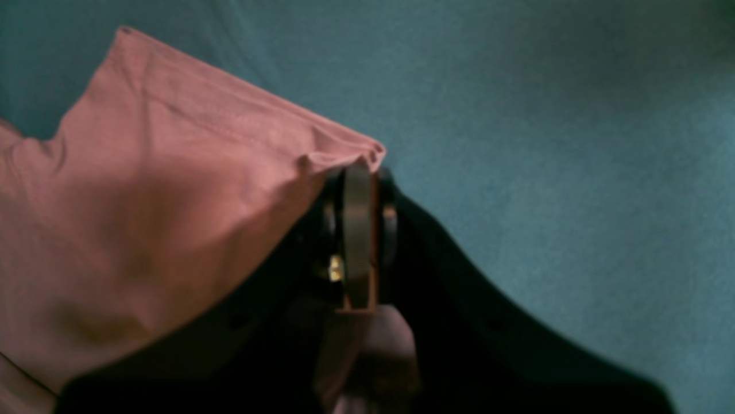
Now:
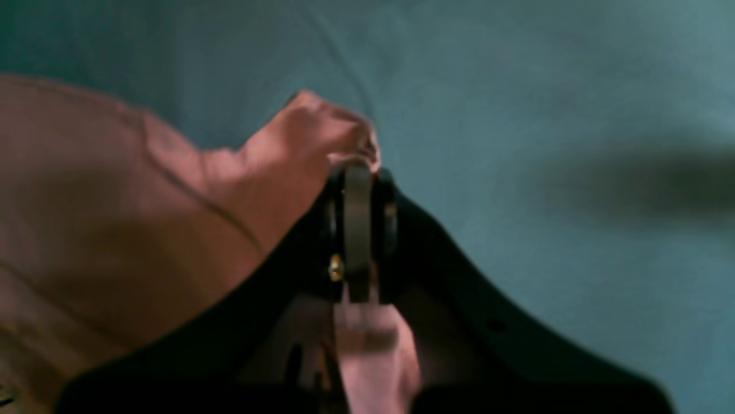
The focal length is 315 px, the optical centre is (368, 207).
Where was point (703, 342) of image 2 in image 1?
out of view
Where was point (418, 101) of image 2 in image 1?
out of view
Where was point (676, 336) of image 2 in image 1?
out of view
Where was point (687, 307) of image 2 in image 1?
out of view
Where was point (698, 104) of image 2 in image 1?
out of view
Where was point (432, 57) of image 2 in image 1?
out of view
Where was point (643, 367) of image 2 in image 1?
out of view
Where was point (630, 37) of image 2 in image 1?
out of view
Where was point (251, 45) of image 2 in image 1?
out of view
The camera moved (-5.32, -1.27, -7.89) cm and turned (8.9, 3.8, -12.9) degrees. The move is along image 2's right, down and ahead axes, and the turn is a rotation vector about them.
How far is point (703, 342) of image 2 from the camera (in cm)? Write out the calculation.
Same point in image 1: out of view, so can't triangulate
Depth ≈ 16.6 cm
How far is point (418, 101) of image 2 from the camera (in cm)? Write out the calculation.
Same point in image 1: out of view, so can't triangulate
Depth ≈ 18.7 cm
